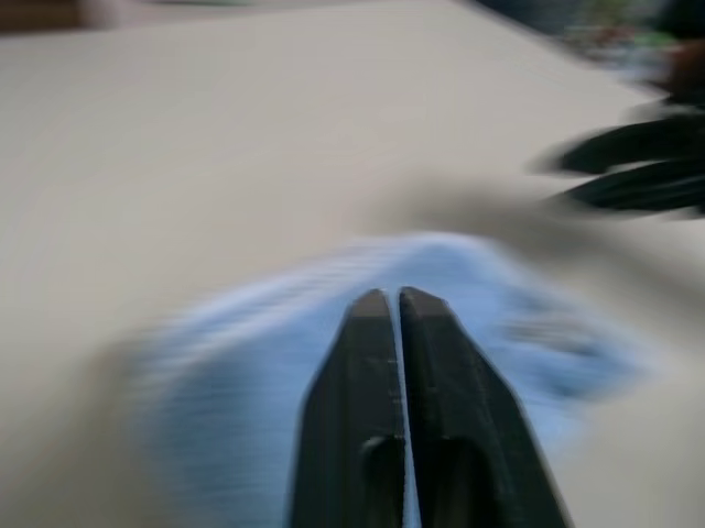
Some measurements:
<question>Is the spot at (478, 364) less than 3 centimetres from the camera?</question>
<answer>No.</answer>
<question>Answer this for the image: the spot at (642, 188) closer to the camera than the spot at (313, 395)?</question>
<answer>No.</answer>
<question>Where along the depth axis is the spot at (401, 402), counting from the camera?</question>
<answer>Roughly 6.2 centimetres.</answer>
<question>Is the spot at (518, 350) less than 9 centimetres away from where the picture was taken?</question>
<answer>No.</answer>
<question>The spot at (567, 392) is how far from the spot at (401, 402)?</question>
<answer>Roughly 16.9 centimetres.</answer>
<question>How far is the spot at (478, 364) away from the spot at (313, 395)?</question>
<answer>Roughly 2.6 centimetres.</answer>
<question>What is the distance between the camera and the spot at (543, 387)?</question>
<answer>Roughly 19.2 centimetres.</answer>
<question>Looking at this photo, what's the depth of the spot at (567, 392)?</question>
<answer>Roughly 19.8 centimetres.</answer>
